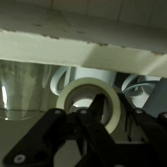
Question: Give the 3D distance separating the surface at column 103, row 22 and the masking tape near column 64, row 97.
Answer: Best guess: 23.8 cm.

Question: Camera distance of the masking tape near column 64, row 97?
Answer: Around 15.2 cm.

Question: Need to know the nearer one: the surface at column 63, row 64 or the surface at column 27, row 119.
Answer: Going with the surface at column 63, row 64.

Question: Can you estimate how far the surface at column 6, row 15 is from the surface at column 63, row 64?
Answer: Best guess: 9.7 cm.

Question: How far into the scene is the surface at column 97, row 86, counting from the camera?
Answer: Roughly 15.7 cm.

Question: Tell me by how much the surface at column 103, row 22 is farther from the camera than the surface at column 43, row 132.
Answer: 24.0 cm more distance.

